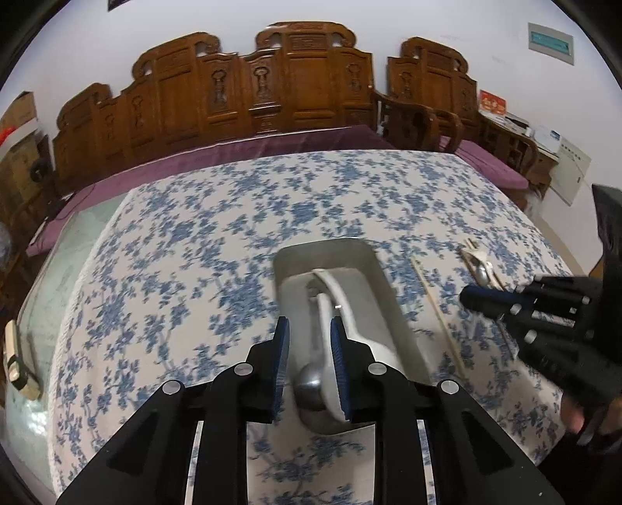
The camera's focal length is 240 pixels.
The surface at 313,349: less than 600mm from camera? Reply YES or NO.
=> YES
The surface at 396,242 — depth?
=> 365mm
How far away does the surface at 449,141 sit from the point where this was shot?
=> 734mm
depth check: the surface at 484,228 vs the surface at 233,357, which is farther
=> the surface at 484,228
